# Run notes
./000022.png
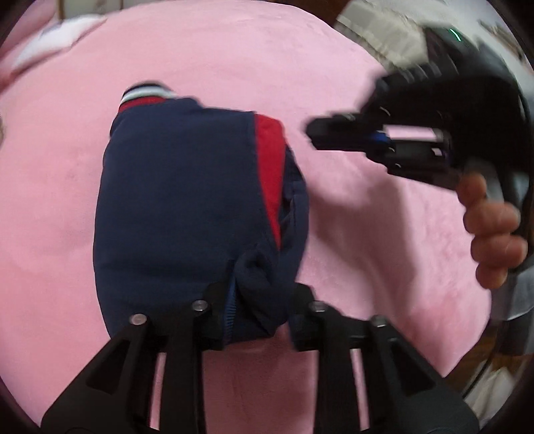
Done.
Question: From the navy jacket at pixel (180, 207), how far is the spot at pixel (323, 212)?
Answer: About 5.0 in

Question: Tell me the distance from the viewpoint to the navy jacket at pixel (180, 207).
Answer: About 4.5 in

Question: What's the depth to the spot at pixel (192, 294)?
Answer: About 4.0 in

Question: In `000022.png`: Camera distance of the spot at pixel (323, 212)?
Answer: About 7.3 in

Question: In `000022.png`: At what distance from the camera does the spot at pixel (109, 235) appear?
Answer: About 4.0 in

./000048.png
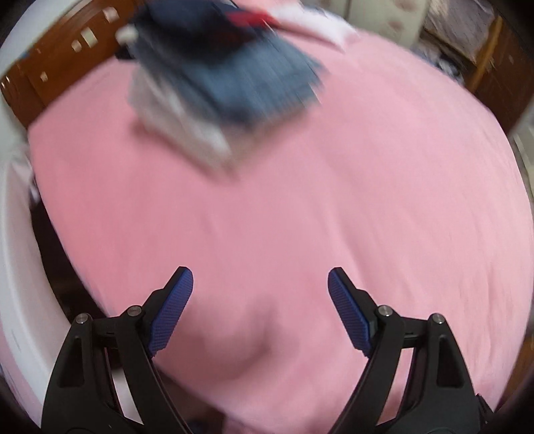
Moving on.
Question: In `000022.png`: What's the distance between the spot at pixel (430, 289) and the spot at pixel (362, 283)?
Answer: About 5.0 in

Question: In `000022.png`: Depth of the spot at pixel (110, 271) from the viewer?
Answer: About 3.8 in

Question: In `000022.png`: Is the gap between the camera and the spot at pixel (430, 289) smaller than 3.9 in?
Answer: No

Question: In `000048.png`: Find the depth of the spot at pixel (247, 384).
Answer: About 7.4 in

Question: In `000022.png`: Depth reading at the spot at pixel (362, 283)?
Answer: About 6.6 in

